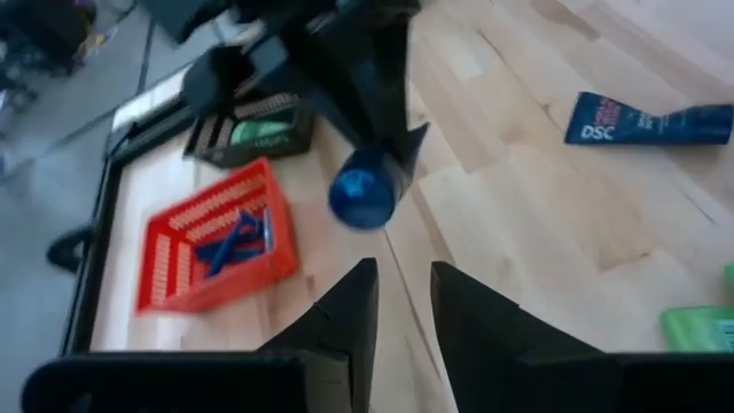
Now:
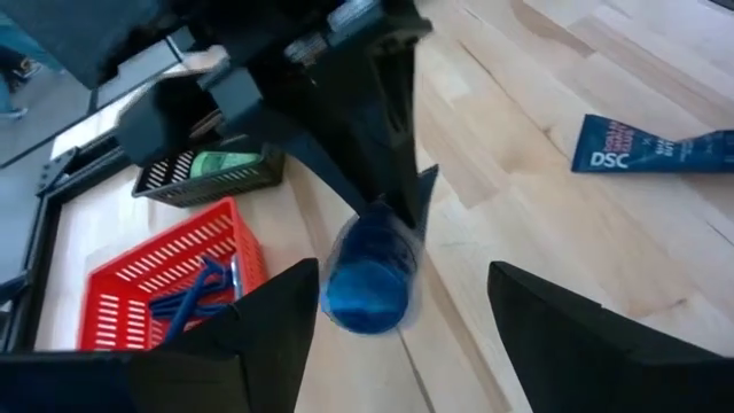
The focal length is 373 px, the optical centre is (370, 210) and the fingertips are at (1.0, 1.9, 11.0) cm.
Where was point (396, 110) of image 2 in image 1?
[386, 71]
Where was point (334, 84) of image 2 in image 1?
[340, 47]
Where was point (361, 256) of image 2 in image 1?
[358, 168]
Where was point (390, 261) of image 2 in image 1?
[379, 175]
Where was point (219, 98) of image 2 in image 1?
[256, 59]
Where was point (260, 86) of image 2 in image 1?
[288, 48]
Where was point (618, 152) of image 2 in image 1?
[606, 125]
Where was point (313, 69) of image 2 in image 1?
[326, 36]
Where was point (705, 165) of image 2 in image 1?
[681, 137]
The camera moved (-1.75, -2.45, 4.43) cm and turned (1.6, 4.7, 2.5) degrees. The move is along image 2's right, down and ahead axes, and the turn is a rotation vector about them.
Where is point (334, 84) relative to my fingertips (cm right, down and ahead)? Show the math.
In image 1: (340, 47)
Lens distortion: small
Without the rotation = (340, 47) rotated by (-1.6, -4.7, -2.5) degrees = (303, 60)
Disparity in x = 303 − 334 = -31 px
Pixels from centre = 303 − 370 = -67 px
Depth = (focal length × move right − pixels from centre × move ahead) / disparity = (373 × (-1.75) − (-67) × 4.43) / (-31) = (-652.75 − (-296.81)) / (-31) = -355.94 / (-31) = 11.5 cm
Right of the camera = (x − centre x) × depth / focal length = (334 − 370) × 11.5 / 373 = -1.1 cm
Down from the camera = (y − centre y) × depth / focal length = (84 − 210) × 11.5 / 373 = -3.9 cm
Offset = (right, down, depth) − fingertips = (-1.1, -3.9, 11.5) − (1.0, 1.9, 11.0) = (-2.1, -5.8, 0.5) cm
Between the fingers? no
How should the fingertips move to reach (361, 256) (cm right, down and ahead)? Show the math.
In image 1: (358, 168)
Lens distortion: small
Without the rotation = (358, 168) rotated by (-1.6, -4.7, -2.5) degrees = (326, 180)
Disparity in y = 180 − 256 = -76 px
Pixels from centre = 180 − 210 = -30 px
Depth = (focal length × move down − pixels from centre × move ahead) / disparity = (373 × (-2.45) − (-30) × 4.43) / (-76) = (-913.85 − (-132.9)) / (-76) = -780.95 / (-76) = 10.3 cm
Right of the camera = (x − centre x) × depth / focal length = (361 − 370) × 10.3 / 373 = -0.2 cm
Down from the camera = (y − centre y) × depth / focal length = (256 − 210) × 10.3 / 373 = 1.3 cm
Offset = (right, down, depth) − fingertips = (-0.2, 1.3, 10.3) − (1.0, 1.9, 11.0) = (-1.2, -0.6, -0.7) cm
Between the fingers? yes
